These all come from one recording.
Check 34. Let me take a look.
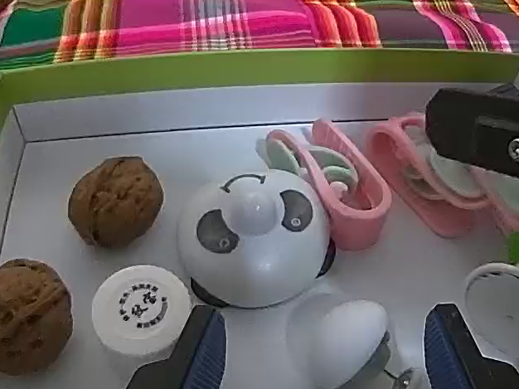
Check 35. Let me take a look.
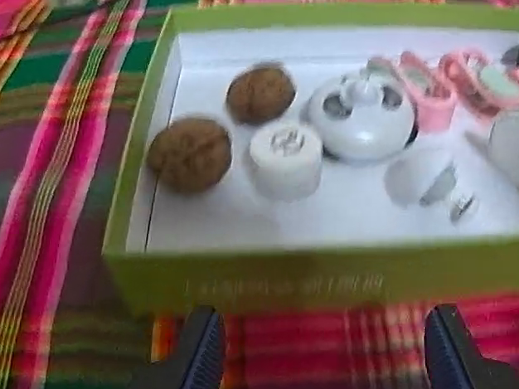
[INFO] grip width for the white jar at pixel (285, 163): 2.6 cm.
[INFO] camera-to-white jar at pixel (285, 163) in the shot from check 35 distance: 18.1 cm.
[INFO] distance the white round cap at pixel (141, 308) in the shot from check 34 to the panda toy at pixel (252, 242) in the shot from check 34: 3.5 cm.
